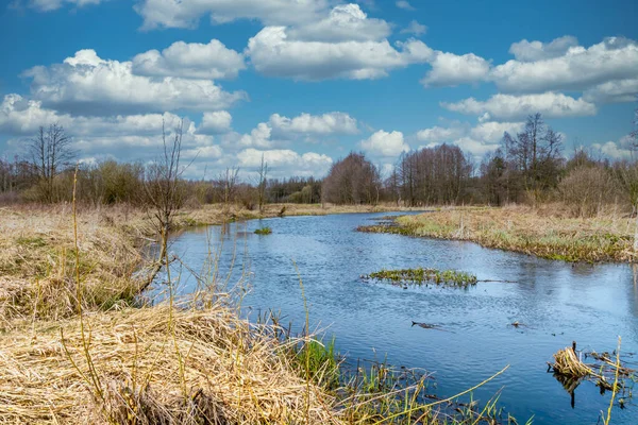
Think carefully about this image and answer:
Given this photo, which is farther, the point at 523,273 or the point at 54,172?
the point at 54,172

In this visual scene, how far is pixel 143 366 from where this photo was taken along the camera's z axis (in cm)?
365

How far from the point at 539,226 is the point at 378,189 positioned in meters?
44.3

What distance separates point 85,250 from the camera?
425 inches

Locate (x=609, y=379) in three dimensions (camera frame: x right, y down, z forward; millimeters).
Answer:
(3550, 2044, 6176)

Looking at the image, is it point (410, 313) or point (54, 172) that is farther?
point (54, 172)

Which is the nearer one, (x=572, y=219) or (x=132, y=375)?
(x=132, y=375)

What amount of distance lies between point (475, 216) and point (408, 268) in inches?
637

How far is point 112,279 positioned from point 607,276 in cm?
1234

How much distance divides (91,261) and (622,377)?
29.5ft

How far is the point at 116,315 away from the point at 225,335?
117 cm

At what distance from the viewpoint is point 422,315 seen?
31.2 feet

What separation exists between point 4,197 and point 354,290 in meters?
29.9

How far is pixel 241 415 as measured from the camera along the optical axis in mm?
3334

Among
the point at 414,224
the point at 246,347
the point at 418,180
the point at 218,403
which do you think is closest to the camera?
the point at 218,403

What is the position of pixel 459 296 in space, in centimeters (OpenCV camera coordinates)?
(313, 188, 1123)

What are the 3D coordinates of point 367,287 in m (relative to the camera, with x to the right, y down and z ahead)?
(1.17, 1.82, 12.25)

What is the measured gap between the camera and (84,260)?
32.1 feet

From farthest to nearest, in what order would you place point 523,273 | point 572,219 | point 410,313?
point 572,219 → point 523,273 → point 410,313

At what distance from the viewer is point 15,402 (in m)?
3.22

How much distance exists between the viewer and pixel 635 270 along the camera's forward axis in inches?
577

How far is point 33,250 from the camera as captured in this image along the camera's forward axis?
9.39 m

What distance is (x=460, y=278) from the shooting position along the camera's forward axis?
12914mm
